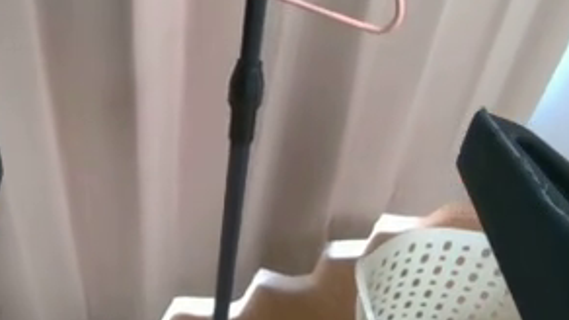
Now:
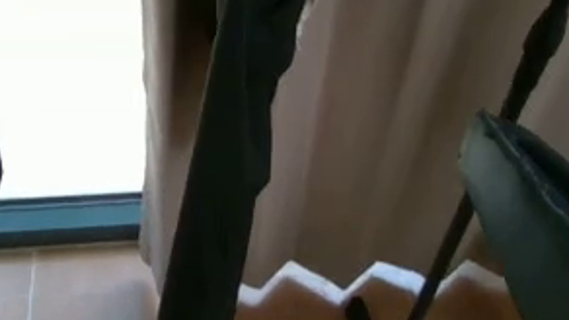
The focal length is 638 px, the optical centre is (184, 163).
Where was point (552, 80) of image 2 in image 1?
[287, 95]
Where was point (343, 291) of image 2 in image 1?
out of view
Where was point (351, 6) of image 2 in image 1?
[55, 69]
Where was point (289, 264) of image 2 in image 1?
out of view
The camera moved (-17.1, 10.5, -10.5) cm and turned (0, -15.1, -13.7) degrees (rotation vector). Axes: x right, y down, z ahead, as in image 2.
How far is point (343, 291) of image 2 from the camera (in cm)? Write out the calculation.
In image 1: out of view, so can't triangulate
Depth ~ 142.7 cm
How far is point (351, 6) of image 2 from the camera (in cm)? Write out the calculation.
In image 1: (55, 69)
Lens distortion: small
With the camera's turn undone = (55, 69) rotated by (0, 15.1, 13.7) degrees = (249, 63)
Disparity in x = 249 - 351 = -102 px
Pixels from centre = 249 - 184 = 65 px
Depth = (focal length * move right - pixels from centre * move ahead) / disparity = (638 * (-17.1) - 65 * (-10.5)) / (-102) = (-10909.8 - (-682.5)) / (-102) = -10227.3 / (-102) = 100.3 cm
